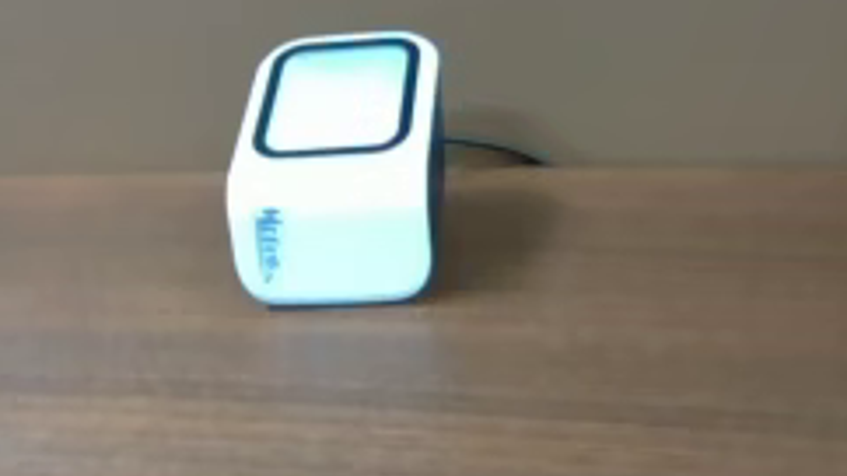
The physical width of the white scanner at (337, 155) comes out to nine centimetres.
